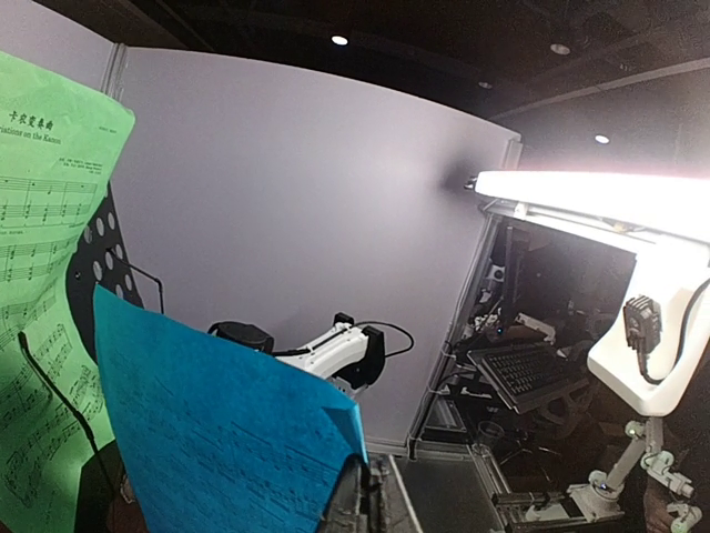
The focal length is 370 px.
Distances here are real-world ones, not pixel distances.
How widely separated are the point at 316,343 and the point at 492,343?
19.64 inches

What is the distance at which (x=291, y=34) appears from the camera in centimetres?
353.2

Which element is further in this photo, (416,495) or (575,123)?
(575,123)

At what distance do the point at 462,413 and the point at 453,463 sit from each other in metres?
0.317

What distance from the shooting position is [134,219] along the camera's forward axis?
83.1cm

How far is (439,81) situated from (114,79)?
369.3 centimetres

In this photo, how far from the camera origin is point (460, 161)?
847 millimetres

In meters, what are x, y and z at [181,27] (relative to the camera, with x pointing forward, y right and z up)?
(3.172, -2.038, 2.782)

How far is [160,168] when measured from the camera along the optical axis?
0.804 m

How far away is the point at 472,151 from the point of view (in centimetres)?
84.3

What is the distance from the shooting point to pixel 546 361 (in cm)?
94.1

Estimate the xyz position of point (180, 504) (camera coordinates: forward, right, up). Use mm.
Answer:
(149, -93, -114)

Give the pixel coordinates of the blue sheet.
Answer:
(222, 433)

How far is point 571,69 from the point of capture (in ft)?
8.540

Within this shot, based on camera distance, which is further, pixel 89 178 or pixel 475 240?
pixel 475 240

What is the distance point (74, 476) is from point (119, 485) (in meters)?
0.038

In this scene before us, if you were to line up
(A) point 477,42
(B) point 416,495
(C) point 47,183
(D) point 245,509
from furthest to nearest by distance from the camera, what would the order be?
(A) point 477,42 > (B) point 416,495 > (C) point 47,183 > (D) point 245,509

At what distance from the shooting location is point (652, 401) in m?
0.265
